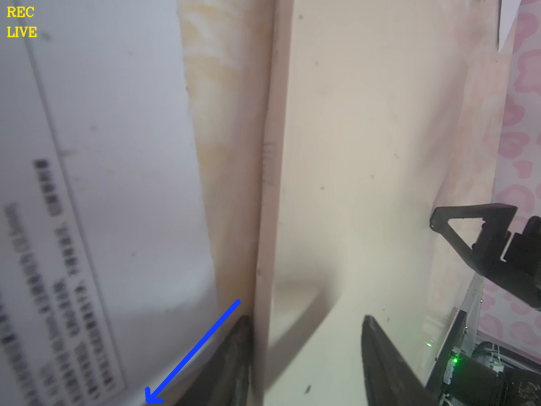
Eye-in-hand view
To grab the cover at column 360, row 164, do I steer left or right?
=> Right
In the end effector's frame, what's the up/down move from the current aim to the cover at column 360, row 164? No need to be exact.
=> Up: 5 cm
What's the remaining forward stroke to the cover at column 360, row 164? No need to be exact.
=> Around 4 cm
